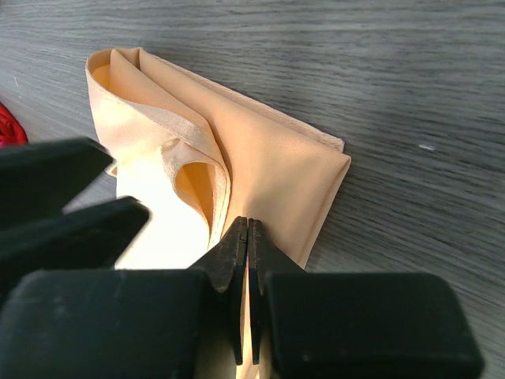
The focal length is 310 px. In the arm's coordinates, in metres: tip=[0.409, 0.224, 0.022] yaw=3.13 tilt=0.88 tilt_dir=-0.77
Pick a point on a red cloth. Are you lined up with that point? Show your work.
Red cloth: at (13, 134)
Where the gripper would land if lowered vertically: (255, 222)
Offset right in the image: about -0.403 m
Offset up in the image: about 0.004 m
Image right, in the arm's axes = (cos(yaw), sin(yaw)) = (cos(3.13), sin(3.13)) = (-1.000, 0.012)
Image up, in the arm's axes = (-sin(yaw), cos(yaw)) = (-0.012, -1.000)
Move = offset right * image right + offset up * image up = -0.403 * (-1.000, 0.012) + 0.004 * (-0.012, -1.000) = (0.403, -0.009) m
Goal = tip + move = (0.409, 0.224) + (0.403, -0.009) = (0.812, 0.215) m
Length of the move = sqrt(0.403^2 + (-0.009)^2) = 0.403 m
Lined up (within 0.02 m)? 0.403 >= 0.02, so no
